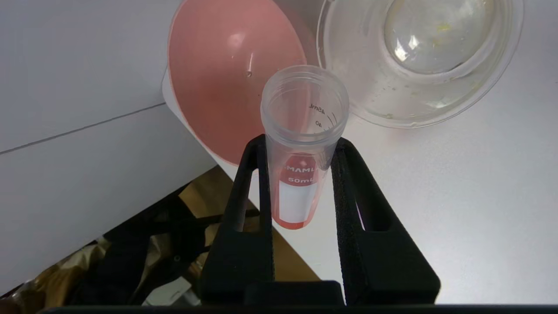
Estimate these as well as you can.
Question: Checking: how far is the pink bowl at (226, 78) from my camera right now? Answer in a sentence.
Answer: In camera coordinates, the pink bowl at (226, 78) has a depth of 29.4 cm.

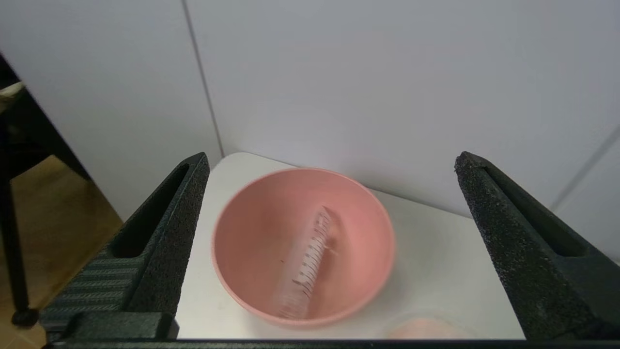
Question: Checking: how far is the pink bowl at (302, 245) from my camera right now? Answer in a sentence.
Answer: In camera coordinates, the pink bowl at (302, 245) has a depth of 28.4 cm.

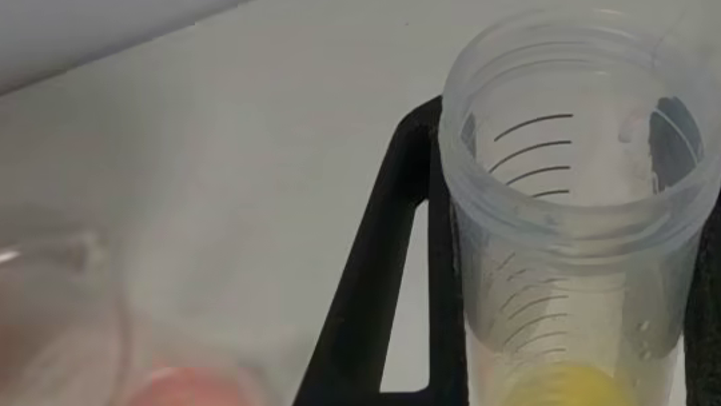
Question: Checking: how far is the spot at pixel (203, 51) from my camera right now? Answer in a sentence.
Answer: In camera coordinates, the spot at pixel (203, 51) has a depth of 44.4 cm.

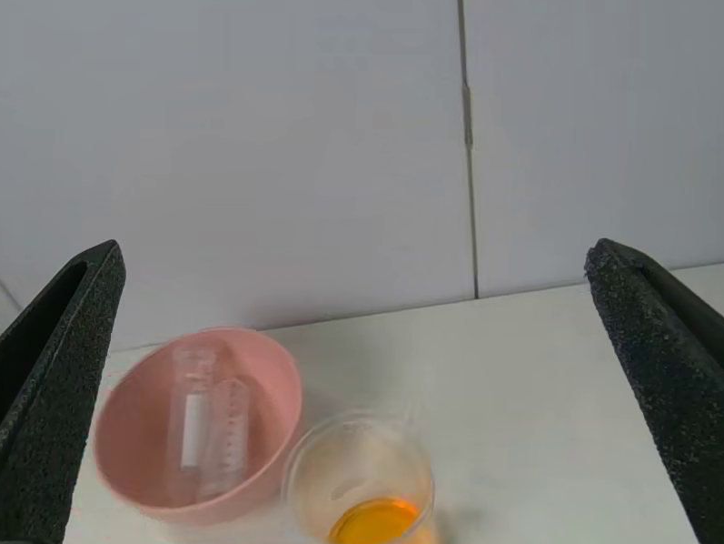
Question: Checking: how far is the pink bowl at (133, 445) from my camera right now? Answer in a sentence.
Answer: In camera coordinates, the pink bowl at (133, 445) has a depth of 41.5 cm.

